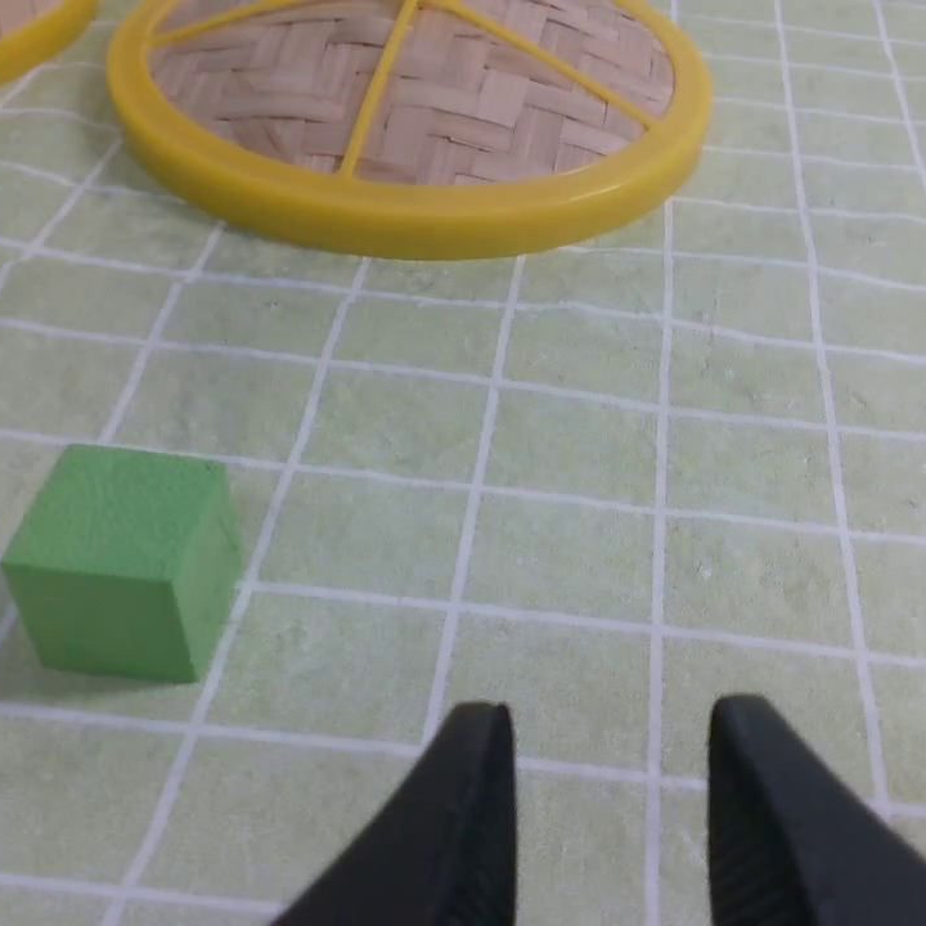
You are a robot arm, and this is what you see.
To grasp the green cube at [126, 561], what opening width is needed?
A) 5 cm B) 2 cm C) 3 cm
A) 5 cm
